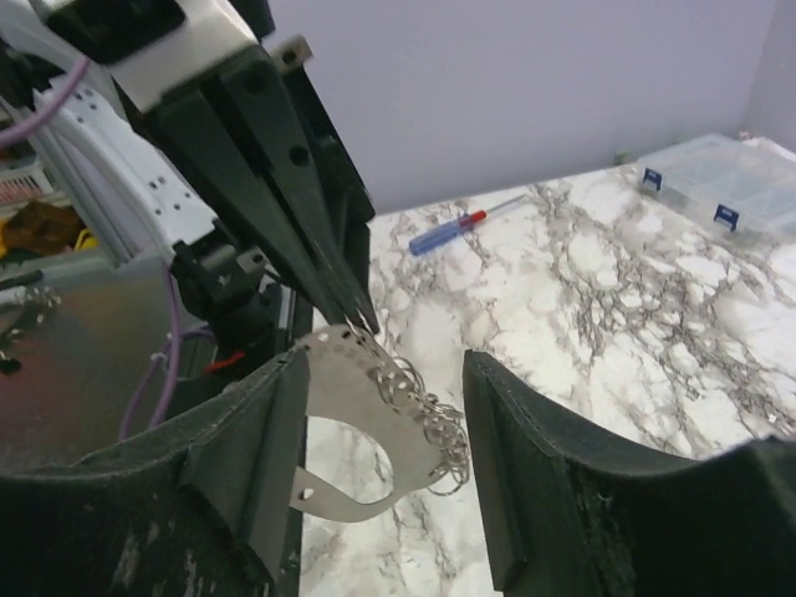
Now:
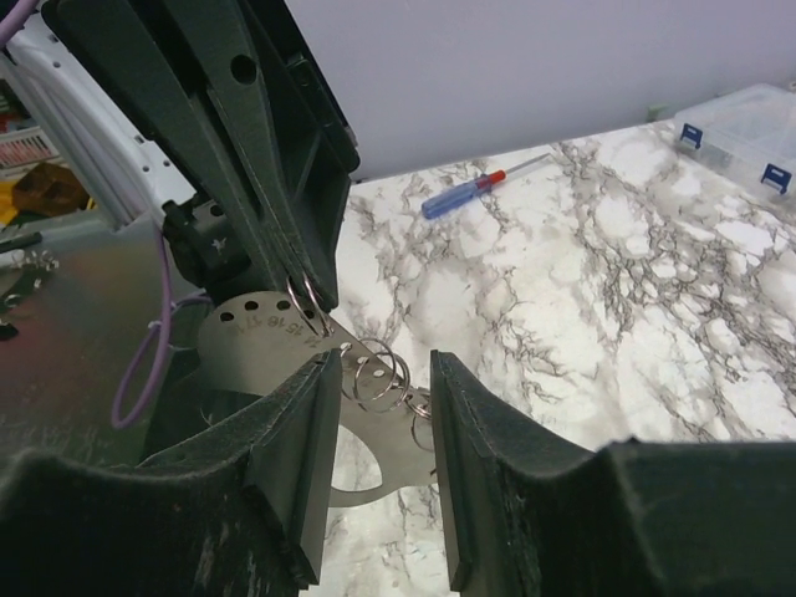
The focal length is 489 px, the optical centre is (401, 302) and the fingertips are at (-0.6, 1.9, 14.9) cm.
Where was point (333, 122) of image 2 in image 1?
[356, 185]
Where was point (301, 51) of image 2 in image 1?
[330, 133]
